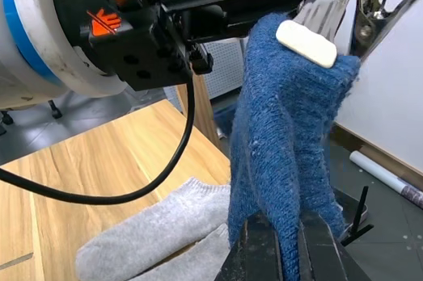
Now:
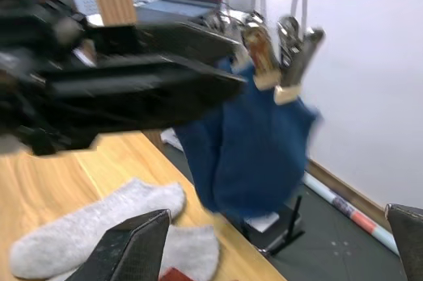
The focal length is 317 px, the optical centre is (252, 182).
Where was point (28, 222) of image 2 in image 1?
[92, 227]
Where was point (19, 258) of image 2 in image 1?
[83, 265]
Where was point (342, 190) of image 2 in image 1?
[413, 177]
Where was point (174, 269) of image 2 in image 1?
hidden
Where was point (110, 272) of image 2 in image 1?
on the gripper
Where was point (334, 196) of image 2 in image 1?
[404, 185]
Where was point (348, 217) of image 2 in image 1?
[421, 208]
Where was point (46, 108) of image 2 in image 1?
moved
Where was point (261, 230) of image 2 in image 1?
hidden
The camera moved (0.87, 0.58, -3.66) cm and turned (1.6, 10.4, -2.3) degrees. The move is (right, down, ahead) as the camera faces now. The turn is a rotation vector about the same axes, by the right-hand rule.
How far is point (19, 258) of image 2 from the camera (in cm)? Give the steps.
Same point in image 1: (83, 265)
Lens distortion: too large to triangulate
Depth by eye ~ 29.8 cm
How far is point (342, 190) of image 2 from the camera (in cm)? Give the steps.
Same point in image 1: (413, 177)
Lens distortion: small
Corrected for the turn = (413, 177) rotated by (-1.6, -10.4, 2.3) degrees = (346, 191)
Shift in x = 346 - 342 = 4 px, too small to triangulate
Depth by eye ~ 125.4 cm
